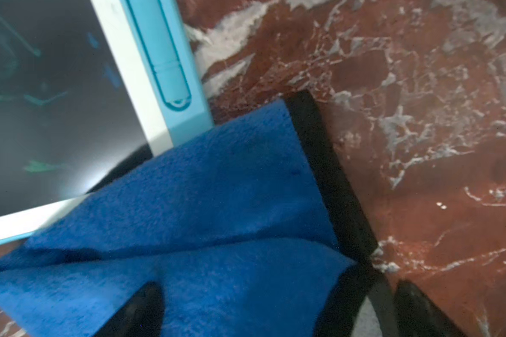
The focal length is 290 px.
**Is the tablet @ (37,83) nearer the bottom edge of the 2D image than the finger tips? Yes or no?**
No.

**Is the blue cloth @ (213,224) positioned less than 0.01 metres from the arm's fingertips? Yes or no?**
No.

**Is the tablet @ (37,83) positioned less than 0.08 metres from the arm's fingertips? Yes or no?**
No.

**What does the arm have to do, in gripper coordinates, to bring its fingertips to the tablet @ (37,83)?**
0.084 metres to the left / 0.057 metres up / 0.033 metres forward.

